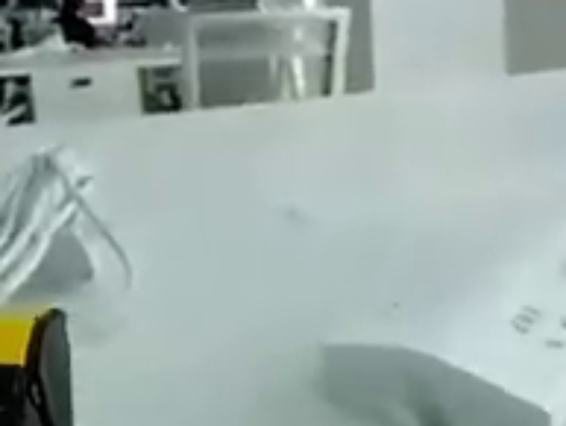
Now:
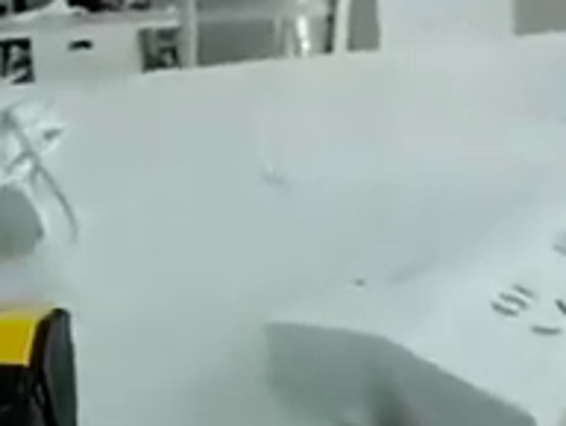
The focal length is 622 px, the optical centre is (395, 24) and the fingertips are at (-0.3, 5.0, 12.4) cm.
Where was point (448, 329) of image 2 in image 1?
[473, 343]
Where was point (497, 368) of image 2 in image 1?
[516, 375]
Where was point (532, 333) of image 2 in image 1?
[542, 345]
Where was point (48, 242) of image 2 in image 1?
[99, 282]
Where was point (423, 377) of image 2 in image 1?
[458, 382]
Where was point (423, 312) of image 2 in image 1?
[450, 329]
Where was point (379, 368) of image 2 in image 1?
[419, 377]
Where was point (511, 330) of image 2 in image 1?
[525, 343]
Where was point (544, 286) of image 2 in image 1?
[550, 306]
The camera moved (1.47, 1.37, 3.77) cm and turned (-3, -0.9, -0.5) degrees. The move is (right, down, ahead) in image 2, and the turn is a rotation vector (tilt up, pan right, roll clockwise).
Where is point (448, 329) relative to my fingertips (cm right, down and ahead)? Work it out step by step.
Match in image 1: (473, 343)
Lens distortion: too large to triangulate
Depth by eye: about 15.5 cm
Right of the camera: about 1.4 cm
Down from the camera: about 8.3 cm
From the fingertips = (right, down, depth) - fingertips = (1.4, 8.3, 15.5) - (-0.3, 5.0, 12.4) = (1.7, 3.3, 3.1) cm
Would closing now pinch that exact spot? no
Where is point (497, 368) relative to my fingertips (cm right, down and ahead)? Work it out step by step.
Match in image 1: (516, 375)
Lens distortion: too large to triangulate
Depth by eye: about 13.9 cm
Right of the camera: about 2.6 cm
Down from the camera: about 8.7 cm
From the fingertips = (right, down, depth) - fingertips = (2.6, 8.7, 13.9) - (-0.3, 5.0, 12.4) = (2.9, 3.7, 1.5) cm
Would closing now pinch that exact spot? no
